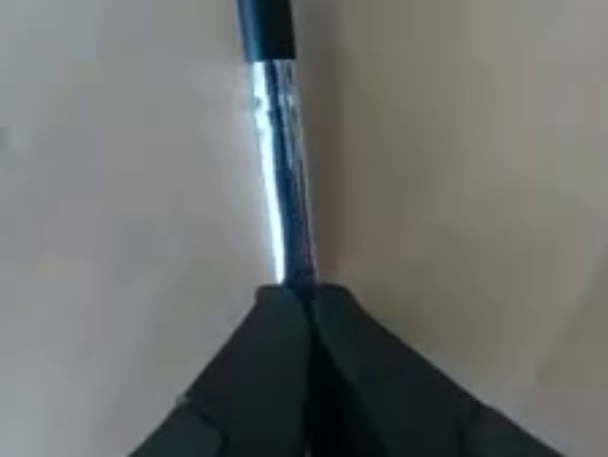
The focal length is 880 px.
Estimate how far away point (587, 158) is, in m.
0.103
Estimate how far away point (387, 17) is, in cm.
10.3
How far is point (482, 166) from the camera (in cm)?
10.4
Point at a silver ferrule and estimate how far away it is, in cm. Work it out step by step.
Pixel: (271, 74)
Opposite edges: (271, 60), (297, 283)
Size in pixels = sqrt((297 - 271)**2 + (283 - 60)**2) = 225 px
True size ~ 2.7 cm
Depth = focal length * true size / size in pixels = 880 * 2.7 / 225 = 10.6 cm
